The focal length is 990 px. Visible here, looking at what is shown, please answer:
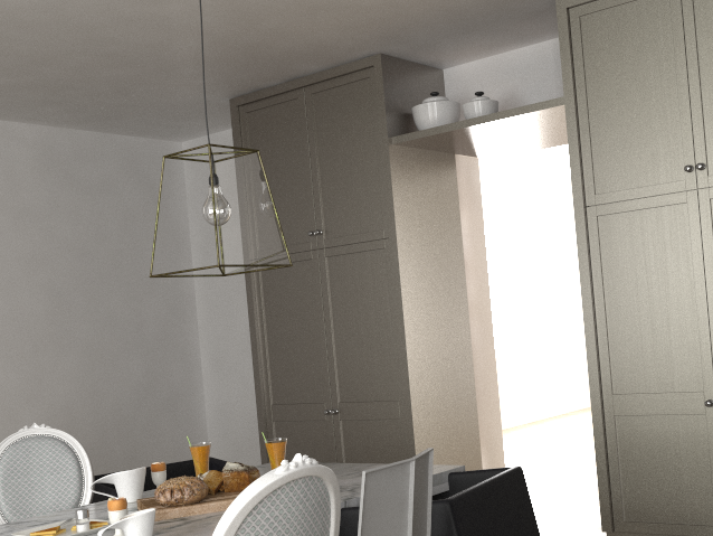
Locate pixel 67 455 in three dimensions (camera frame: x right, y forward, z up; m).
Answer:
(-1.00, 3.43, -0.65)

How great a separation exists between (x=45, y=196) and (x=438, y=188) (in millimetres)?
2269

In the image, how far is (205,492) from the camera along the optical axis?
9.05ft

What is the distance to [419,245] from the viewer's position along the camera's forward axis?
4927 millimetres

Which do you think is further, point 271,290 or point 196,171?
point 196,171

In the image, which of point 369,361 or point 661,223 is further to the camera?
point 369,361

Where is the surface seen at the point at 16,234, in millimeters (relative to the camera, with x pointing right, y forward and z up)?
(-1876, 5540, 181)

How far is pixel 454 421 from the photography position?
5.00 meters

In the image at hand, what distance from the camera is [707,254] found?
3852mm

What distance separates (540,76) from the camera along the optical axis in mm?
4897

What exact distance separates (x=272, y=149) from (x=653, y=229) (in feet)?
7.14

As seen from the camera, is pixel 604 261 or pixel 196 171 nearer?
pixel 604 261

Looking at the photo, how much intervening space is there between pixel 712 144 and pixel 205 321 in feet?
11.8

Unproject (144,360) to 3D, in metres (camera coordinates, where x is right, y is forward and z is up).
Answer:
(-1.30, 6.11, -0.57)

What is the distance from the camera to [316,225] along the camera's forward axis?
514cm

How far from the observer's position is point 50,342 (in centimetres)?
562

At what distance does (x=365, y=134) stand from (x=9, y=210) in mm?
2068

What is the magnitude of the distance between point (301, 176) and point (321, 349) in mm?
909

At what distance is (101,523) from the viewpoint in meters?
2.64

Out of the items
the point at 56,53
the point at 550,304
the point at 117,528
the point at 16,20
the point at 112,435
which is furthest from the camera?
the point at 550,304

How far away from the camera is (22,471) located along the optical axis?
11.1 feet

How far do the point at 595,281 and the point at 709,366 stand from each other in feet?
1.94

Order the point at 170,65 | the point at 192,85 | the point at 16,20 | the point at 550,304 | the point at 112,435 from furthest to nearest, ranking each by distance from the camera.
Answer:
1. the point at 550,304
2. the point at 112,435
3. the point at 192,85
4. the point at 170,65
5. the point at 16,20
